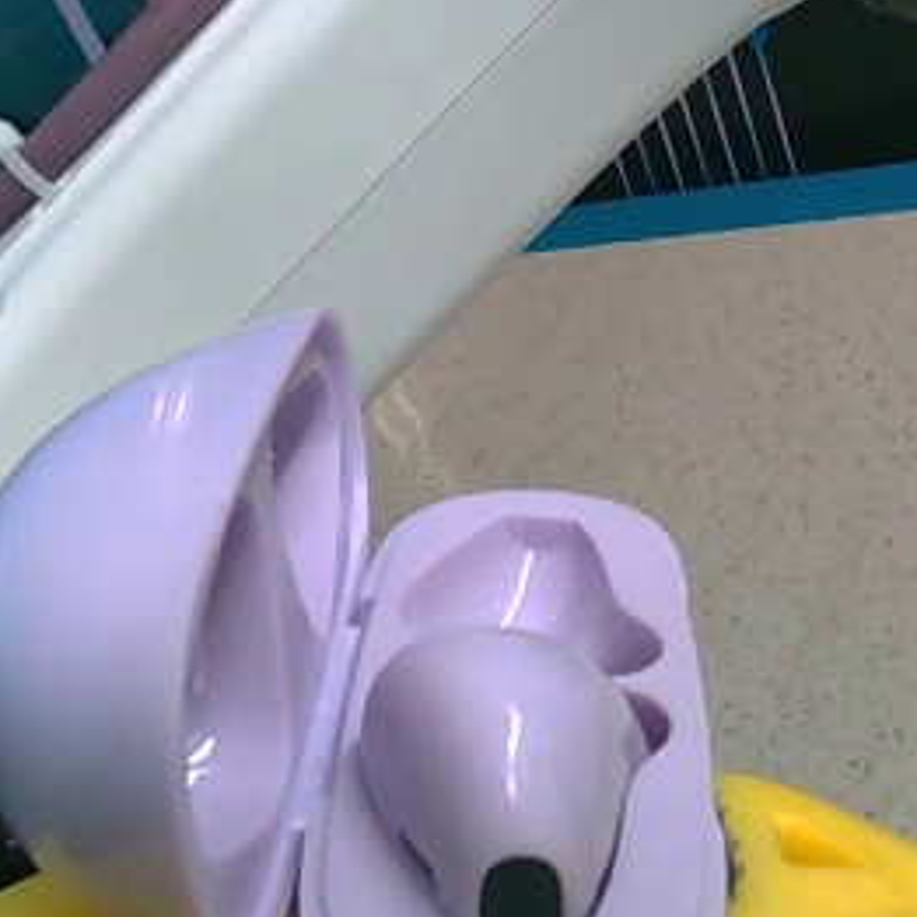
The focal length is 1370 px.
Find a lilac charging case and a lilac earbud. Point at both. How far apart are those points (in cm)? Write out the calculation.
Lilac charging case: at (176, 617), depth ≈ 5.9 cm
Lilac earbud: at (505, 750), depth ≈ 5.9 cm
Difference across the image ≈ 1.5 cm
Depth difference = 5.9 − 5.9 = 0.0 cm
Total distance = √(difference across the image² + depth difference²) = √(1.5² + 0.0²) = 1.5 cm
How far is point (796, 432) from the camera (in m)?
0.601
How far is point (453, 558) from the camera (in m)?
0.088
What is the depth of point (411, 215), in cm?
18.9
